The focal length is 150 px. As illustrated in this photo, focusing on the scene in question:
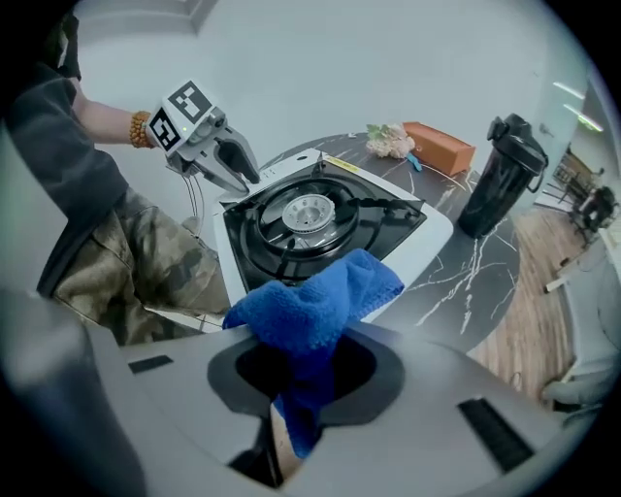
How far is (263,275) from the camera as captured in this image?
0.490 feet

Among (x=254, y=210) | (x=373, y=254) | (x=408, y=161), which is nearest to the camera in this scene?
(x=373, y=254)

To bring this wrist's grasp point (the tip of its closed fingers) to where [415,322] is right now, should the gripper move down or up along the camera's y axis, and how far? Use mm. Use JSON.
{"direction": "down", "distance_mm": 51}

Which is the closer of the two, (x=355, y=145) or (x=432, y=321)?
(x=432, y=321)

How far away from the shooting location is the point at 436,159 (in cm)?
31.4

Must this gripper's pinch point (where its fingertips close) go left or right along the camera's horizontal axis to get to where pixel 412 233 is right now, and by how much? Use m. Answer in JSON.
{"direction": "right", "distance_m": 0.117}

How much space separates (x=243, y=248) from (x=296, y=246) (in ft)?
0.233

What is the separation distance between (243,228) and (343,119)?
717mm

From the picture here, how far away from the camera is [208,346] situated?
54mm

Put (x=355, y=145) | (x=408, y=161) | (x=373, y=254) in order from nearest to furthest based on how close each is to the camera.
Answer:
(x=373, y=254) → (x=408, y=161) → (x=355, y=145)

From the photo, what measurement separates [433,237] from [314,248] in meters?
0.133

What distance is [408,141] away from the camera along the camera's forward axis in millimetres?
339

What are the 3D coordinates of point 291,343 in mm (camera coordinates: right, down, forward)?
(-12, 57, 76)

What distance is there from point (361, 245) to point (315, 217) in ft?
0.226

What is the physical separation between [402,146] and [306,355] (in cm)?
52.1

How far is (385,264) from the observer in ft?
0.430

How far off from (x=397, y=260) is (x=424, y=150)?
44.7cm

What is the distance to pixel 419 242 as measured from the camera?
13.6 cm

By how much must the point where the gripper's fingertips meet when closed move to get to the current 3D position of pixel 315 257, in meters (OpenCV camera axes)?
(0.011, -0.041, 0.043)

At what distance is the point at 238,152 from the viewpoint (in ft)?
0.718

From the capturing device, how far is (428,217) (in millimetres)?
148

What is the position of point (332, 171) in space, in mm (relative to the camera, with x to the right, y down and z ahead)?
(35, -129, 237)

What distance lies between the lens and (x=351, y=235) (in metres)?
0.155

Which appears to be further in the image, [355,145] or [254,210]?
[355,145]

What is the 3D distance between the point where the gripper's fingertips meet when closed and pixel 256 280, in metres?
0.068

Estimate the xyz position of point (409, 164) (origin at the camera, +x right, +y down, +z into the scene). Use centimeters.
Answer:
(29.0, -24.0, 35.3)

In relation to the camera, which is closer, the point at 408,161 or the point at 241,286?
the point at 241,286
